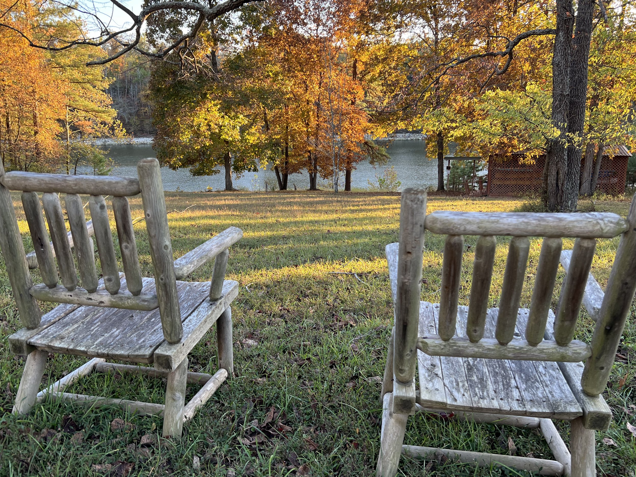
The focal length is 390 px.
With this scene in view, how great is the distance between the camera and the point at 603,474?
6.06 feet

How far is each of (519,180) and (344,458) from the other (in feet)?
63.8

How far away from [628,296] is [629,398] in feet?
5.19

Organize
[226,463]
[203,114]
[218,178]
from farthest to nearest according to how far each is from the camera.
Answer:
[218,178] → [203,114] → [226,463]

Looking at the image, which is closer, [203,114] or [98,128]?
[203,114]

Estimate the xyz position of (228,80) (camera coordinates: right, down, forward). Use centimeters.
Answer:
(-366, -643, 1591)

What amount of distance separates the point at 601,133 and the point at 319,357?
7.74m

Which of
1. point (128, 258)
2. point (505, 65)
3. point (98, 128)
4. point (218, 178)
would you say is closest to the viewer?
point (128, 258)

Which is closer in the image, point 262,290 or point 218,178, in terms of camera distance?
point 262,290

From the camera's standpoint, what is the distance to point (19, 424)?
2012mm

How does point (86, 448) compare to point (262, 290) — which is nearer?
point (86, 448)

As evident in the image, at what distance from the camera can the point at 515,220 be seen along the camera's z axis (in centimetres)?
118

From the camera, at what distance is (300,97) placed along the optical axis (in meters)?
19.5

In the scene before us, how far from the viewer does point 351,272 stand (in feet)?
14.7

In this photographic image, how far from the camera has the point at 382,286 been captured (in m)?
4.05

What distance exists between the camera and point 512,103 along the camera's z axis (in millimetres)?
8844

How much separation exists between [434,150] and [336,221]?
1537cm

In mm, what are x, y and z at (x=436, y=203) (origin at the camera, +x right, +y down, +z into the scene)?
(3393, -1008, 11227)

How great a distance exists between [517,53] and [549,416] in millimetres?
14974

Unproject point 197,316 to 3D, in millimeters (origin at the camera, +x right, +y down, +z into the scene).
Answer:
(-643, 415, 2080)

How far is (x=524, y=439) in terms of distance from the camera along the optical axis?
2092 mm

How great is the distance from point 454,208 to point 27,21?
16.5 meters

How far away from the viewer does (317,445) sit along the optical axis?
2043mm
